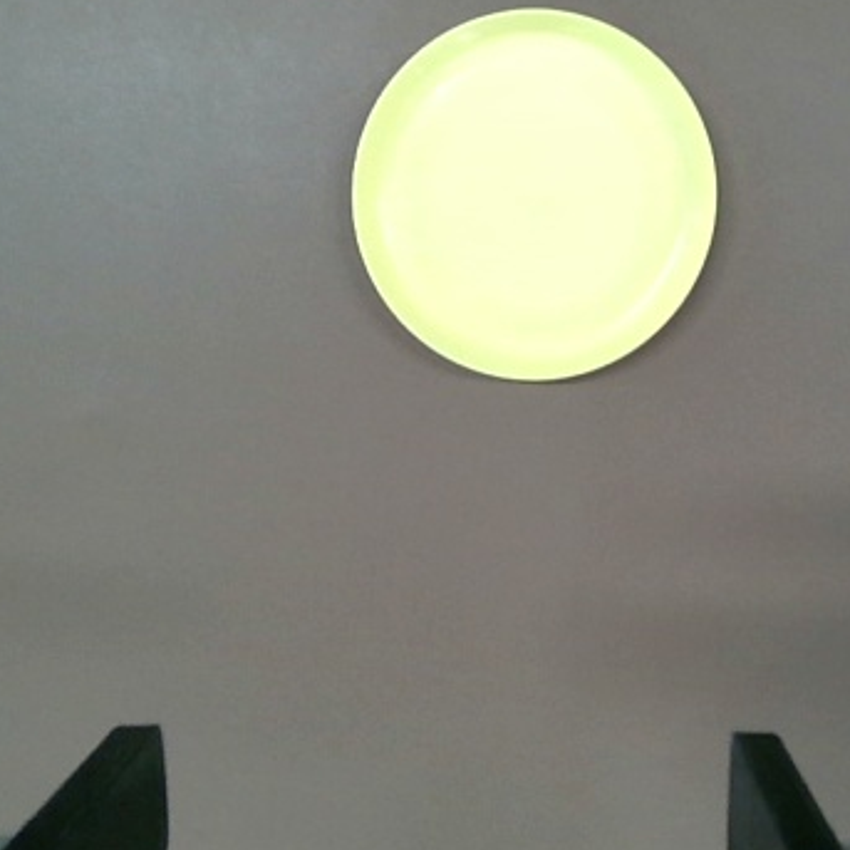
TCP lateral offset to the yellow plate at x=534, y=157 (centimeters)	2.0 to the right
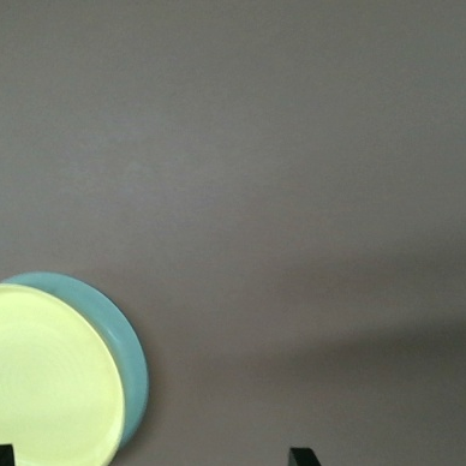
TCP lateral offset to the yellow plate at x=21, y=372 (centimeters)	13.2 to the left
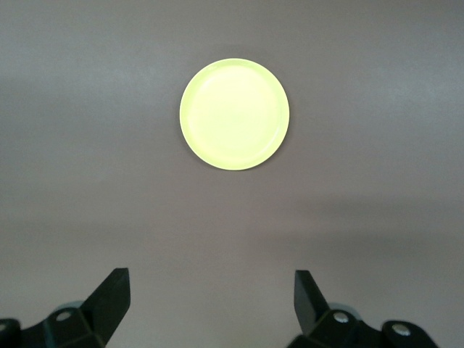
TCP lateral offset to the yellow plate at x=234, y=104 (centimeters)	1.5 to the right
